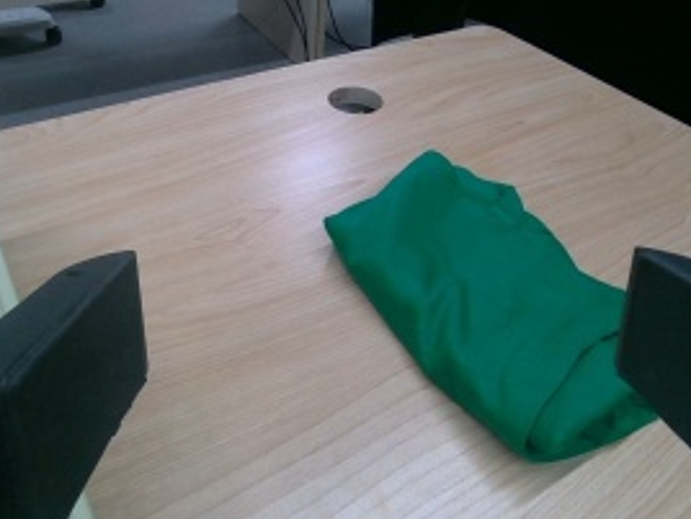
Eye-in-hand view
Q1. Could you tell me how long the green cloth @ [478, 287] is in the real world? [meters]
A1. 0.184 meters

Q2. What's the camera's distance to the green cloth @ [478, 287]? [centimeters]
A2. 31.5 centimeters

